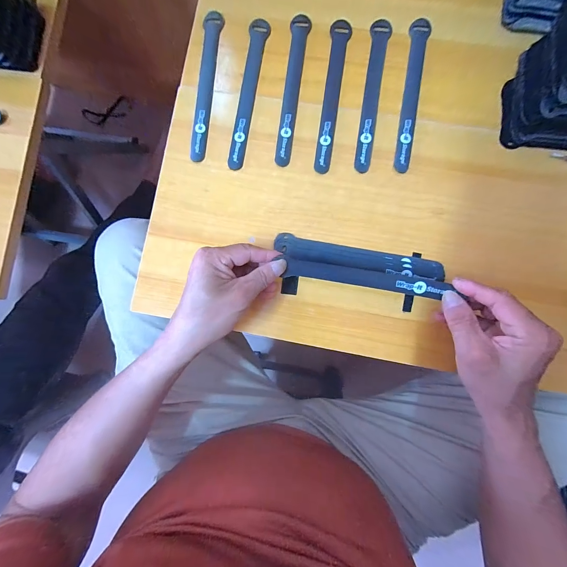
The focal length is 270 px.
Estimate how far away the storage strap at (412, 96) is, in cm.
33.5
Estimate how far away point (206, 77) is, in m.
0.348
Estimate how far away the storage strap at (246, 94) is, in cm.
34.6
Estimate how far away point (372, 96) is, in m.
0.335
